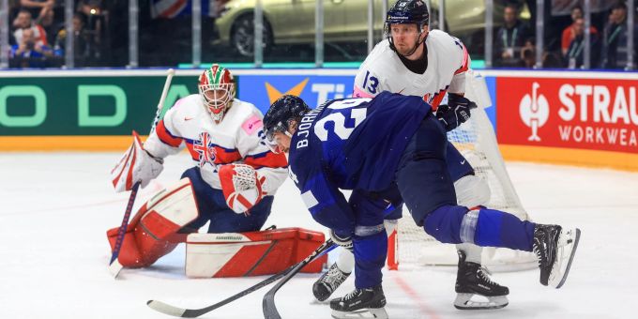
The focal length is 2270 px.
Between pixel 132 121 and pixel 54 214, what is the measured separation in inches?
264

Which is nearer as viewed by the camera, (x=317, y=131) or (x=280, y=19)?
(x=317, y=131)

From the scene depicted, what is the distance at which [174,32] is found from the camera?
66.1 feet

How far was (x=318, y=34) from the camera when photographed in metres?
19.5

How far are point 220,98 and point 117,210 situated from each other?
363cm

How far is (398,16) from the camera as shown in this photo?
804 centimetres

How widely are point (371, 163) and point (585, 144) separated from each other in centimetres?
944

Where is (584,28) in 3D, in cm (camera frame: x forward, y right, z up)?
(1766, 206, 102)

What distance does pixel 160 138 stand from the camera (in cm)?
974

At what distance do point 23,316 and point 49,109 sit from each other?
37.2ft

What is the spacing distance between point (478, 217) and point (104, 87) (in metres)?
12.6

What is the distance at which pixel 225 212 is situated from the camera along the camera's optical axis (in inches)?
378

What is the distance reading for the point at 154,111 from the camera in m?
19.2

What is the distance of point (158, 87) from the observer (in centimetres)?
1931

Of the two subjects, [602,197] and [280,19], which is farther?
[280,19]

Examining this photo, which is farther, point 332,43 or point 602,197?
point 332,43

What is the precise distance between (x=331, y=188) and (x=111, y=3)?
43.3 ft

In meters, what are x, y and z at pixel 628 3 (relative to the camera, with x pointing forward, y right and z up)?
(17.00, 2.32, 1.17)

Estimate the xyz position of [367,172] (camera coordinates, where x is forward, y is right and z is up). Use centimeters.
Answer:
(722, 15, -4)

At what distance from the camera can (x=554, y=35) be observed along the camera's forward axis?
58.7 ft

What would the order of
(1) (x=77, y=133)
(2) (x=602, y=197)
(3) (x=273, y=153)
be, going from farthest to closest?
(1) (x=77, y=133) > (2) (x=602, y=197) > (3) (x=273, y=153)

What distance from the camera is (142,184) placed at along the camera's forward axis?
9875 mm

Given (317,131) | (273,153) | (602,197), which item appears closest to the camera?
(317,131)
